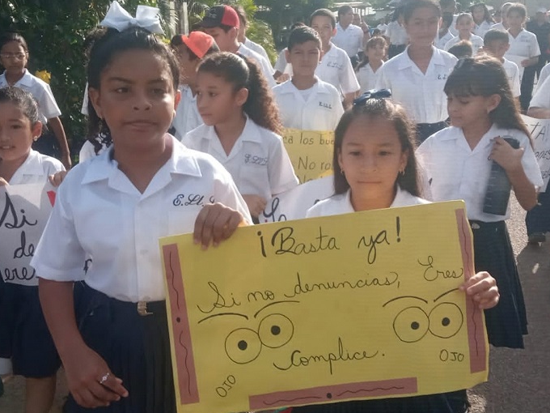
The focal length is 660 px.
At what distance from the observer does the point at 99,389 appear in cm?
167

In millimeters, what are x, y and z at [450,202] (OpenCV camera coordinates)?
(472, -12, 1771)

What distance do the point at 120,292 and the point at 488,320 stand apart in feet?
6.09

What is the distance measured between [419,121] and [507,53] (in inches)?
226

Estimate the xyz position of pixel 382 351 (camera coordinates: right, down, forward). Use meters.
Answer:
(0.29, 0.39, 1.78)

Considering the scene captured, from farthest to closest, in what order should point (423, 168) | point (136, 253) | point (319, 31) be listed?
point (319, 31) → point (423, 168) → point (136, 253)

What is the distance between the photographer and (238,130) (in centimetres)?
316

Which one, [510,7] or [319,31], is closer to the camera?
[319,31]

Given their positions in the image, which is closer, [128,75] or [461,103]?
[128,75]

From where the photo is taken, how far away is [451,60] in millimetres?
4806

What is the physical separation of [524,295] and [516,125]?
1.88 metres

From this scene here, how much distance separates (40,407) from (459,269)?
6.18ft

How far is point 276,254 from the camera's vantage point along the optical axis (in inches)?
68.6

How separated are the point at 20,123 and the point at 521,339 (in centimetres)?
243

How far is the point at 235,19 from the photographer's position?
4.95m

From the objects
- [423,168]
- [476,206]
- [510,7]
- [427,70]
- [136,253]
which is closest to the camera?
[136,253]

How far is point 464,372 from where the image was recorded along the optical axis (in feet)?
5.88

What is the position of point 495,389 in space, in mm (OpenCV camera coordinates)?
(1112, 924, 3335)

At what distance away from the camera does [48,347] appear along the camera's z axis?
2722 mm

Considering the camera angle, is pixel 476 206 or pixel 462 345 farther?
pixel 476 206

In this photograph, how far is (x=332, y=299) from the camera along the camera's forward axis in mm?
1761

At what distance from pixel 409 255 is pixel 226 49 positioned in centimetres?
352

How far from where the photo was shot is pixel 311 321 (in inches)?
69.4
